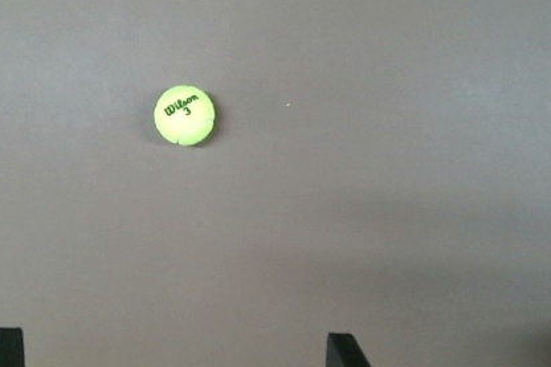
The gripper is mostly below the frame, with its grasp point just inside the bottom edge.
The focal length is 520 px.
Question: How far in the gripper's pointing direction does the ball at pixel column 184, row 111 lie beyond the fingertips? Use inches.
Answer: 16.2 inches

